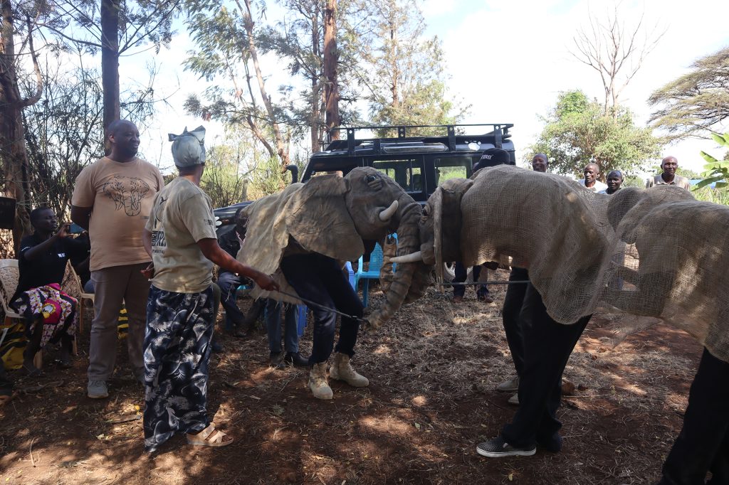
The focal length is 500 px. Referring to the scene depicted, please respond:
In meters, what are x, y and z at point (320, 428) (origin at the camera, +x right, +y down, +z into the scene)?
(-0.29, 1.25, 3.37)

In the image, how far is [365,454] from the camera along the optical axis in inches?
119

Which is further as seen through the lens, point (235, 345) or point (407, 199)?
point (235, 345)

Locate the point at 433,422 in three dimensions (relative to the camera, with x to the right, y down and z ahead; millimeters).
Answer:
(474, 1231, 3432)

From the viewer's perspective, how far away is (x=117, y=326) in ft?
12.6

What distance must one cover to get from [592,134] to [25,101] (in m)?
17.2

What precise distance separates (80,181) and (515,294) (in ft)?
10.8

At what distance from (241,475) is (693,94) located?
24.4 meters

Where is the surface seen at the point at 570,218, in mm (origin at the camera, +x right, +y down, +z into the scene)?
(987, -114, 2408)

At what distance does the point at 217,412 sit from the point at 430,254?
6.42 ft

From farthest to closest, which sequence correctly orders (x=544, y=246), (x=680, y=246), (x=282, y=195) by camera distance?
(x=282, y=195) → (x=544, y=246) → (x=680, y=246)

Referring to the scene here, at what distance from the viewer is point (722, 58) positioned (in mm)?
20391

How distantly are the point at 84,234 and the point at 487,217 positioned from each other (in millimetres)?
3842

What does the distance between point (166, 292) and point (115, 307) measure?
3.81 feet

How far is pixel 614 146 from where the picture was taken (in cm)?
1741

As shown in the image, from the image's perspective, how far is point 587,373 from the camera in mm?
4297

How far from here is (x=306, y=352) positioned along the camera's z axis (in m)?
4.96

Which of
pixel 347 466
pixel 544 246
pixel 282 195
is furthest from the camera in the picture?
pixel 282 195

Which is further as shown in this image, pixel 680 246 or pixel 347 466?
pixel 347 466

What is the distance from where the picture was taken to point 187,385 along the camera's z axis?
305 cm

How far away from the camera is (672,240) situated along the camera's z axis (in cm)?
200

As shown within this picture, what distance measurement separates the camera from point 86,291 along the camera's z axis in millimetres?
5184

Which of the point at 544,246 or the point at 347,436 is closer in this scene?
the point at 544,246
